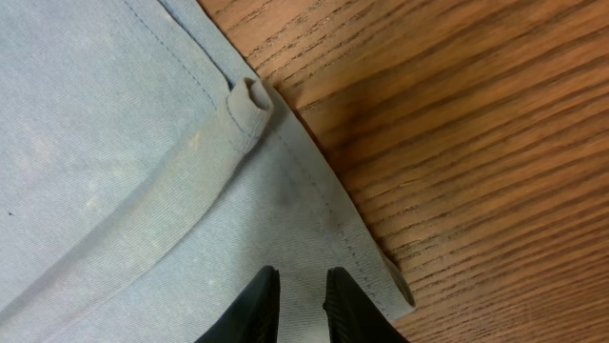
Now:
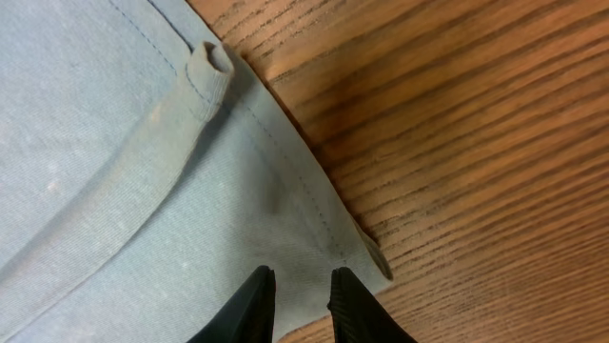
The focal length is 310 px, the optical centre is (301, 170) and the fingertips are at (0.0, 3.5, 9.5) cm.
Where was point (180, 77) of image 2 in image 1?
[221, 110]
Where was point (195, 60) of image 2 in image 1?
[236, 96]
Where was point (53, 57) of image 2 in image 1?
[101, 85]
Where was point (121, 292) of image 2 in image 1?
[148, 306]
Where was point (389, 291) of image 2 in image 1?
[410, 314]
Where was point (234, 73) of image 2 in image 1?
[273, 110]
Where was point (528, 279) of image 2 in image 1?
[551, 307]
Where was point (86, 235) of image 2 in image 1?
[121, 252]
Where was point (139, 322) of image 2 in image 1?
[164, 335]
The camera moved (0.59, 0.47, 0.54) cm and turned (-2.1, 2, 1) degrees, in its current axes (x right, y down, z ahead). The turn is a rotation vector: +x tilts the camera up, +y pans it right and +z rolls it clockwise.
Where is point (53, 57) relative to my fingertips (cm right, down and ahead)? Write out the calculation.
Match in image 1: (101, 85)
Lens distortion: small
Without the rotation = (101, 85) rotated by (2.1, -2, -1) degrees = (81, 74)
Parallax in x = 81 − 53 = 28 px
Pixels from centre = 81 − 301 = -220 px
Depth = (focal length × move right − pixels from centre × move ahead) ÷ parallax = (310 × 0.59 − (-220) × 0.54) ÷ 28 = (182.9 − (-118.8)) ÷ 28 = 301.7 ÷ 28 = 10.8 cm
Right of the camera ≈ -8.8 cm
Down from the camera ≈ -4.0 cm
Offset = (right, down, depth) − fingertips = (-8.8, -4.0, 10.8) − (0.0, 3.5, 9.5) = (-8.8, -7.5, 1.3) cm
Between the fingers? no
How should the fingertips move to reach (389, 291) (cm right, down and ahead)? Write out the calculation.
Match in image 1: (410, 314)
Lens distortion: small
Without the rotation = (410, 314) rotated by (2.1, -2, -1) degrees = (399, 297)
Parallax in x = 399 − 389 = 10 px
Pixels from centre = 399 − 301 = 98 px
Depth = (focal length × move right − pixels from centre × move ahead) ÷ parallax = (310 × 0.59 − 98 × 0.54) ÷ 10 = (182.9 − 52.92) ÷ 10 = 129.98 ÷ 10 = 13.0 cm
Right of the camera = (x − centre x) × depth ÷ focal length = (389 − 301) × 13.0 ÷ 310 = 3.7 cm
Down from the camera = (y − centre y) × depth ÷ focal length = (291 − 170) × 13.0 ÷ 310 = 5.1 cm
Offset = (right, down, depth) − fingertips = (3.7, 5.1, 13.0) − (0.0, 3.5, 9.5) = (3.7, 1.6, 3.5) cm
Between the fingers? no
